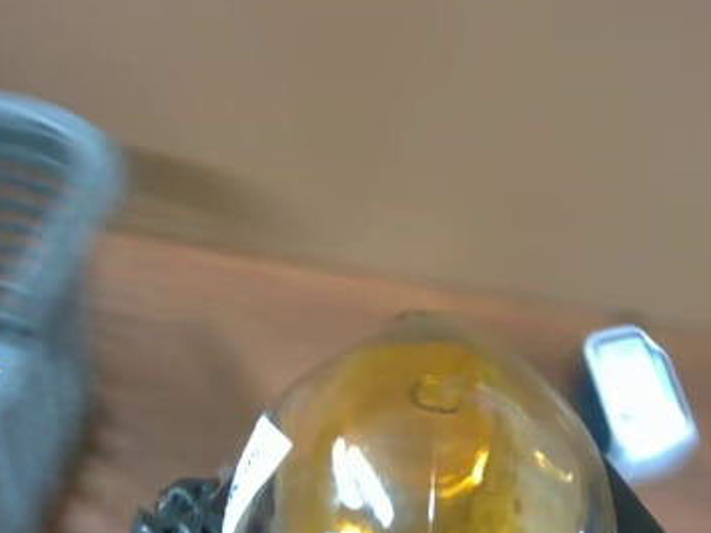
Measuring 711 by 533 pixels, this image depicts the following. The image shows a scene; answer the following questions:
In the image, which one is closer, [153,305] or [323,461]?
[323,461]

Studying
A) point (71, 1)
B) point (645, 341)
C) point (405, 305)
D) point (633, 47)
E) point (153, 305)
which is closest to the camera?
point (633, 47)

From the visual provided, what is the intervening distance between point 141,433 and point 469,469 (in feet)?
1.95

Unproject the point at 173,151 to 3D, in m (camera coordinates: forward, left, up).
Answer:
(0.663, 0.177, 0.114)

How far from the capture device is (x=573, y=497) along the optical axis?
0.07m

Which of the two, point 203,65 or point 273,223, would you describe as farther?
point 273,223

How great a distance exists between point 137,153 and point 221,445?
0.977 ft

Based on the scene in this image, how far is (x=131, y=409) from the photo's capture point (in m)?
0.63

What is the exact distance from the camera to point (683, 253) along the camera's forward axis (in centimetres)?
66.3

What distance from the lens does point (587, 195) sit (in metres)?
0.63

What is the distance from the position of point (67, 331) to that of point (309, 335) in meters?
0.30

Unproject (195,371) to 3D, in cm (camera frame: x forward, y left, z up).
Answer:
(66.3, 15.5, -10.3)

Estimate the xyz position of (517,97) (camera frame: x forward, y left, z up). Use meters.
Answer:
(0.560, -0.144, 0.150)

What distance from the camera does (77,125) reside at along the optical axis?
451 mm

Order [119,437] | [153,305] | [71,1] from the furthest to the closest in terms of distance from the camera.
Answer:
[153,305] → [119,437] → [71,1]

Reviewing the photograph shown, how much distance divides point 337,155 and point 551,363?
0.34m

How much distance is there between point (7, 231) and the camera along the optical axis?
0.51 metres

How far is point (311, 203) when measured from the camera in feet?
2.26

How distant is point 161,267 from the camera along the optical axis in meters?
0.75

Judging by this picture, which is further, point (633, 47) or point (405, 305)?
point (405, 305)

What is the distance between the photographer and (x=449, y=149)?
61.1 cm

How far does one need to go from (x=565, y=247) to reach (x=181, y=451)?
0.43 m

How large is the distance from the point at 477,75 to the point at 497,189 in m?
0.13
